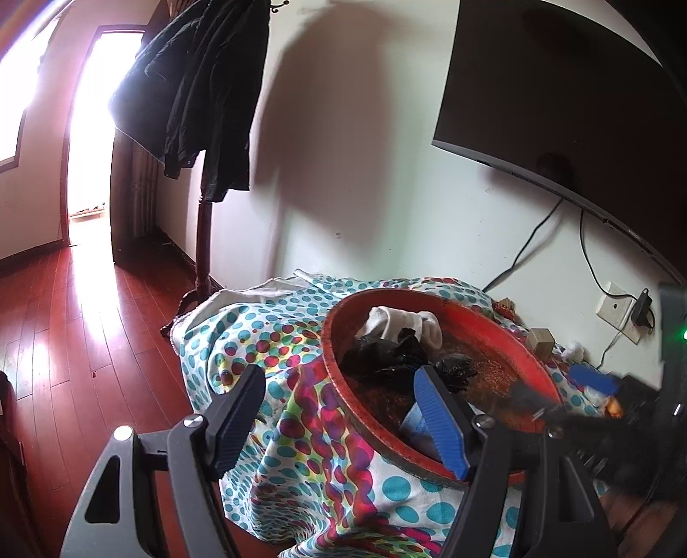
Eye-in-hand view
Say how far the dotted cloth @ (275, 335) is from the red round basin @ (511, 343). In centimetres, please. Approx. 40.7 centimetres
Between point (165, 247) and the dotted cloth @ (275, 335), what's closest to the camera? The dotted cloth @ (275, 335)
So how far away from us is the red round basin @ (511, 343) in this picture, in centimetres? Approx. 35.5 centimetres
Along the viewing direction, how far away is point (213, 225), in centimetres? Approx. 125.9 centimetres
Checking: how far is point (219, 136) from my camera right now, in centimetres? Approx. 53.8 centimetres
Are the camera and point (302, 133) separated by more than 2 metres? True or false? False
